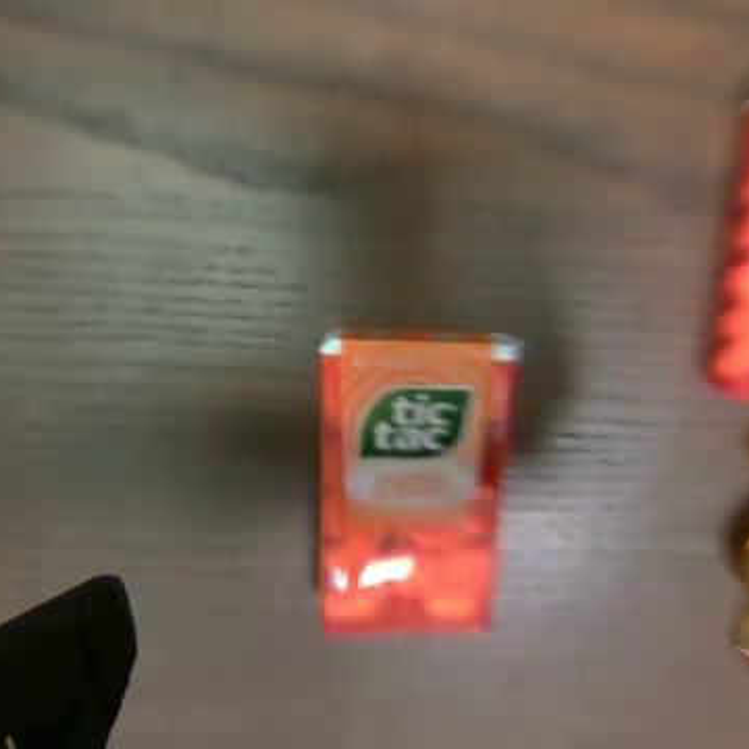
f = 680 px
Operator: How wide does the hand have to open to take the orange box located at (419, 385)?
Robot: Around 36 mm
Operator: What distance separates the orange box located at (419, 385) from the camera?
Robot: Around 134 mm
